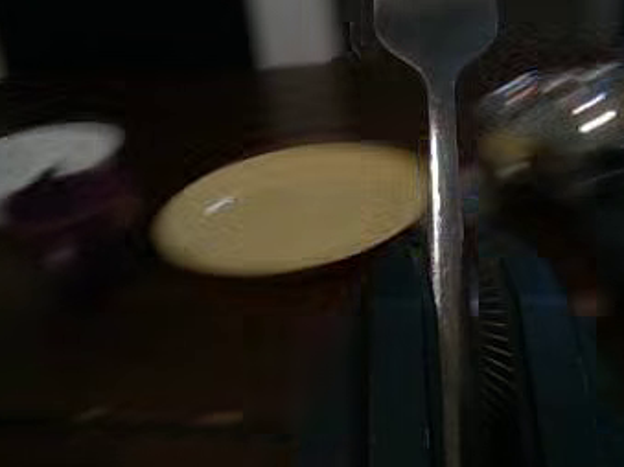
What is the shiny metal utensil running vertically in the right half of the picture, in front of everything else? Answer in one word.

Fork

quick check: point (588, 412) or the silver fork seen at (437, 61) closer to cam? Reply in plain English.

Point (588, 412), I think.

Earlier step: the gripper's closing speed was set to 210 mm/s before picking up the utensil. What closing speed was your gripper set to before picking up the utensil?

It was set to 210 mm/s.

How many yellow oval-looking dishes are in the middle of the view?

There is one.

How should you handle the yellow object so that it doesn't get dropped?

Grip it firmly by the rim and keep it level as you lift it.

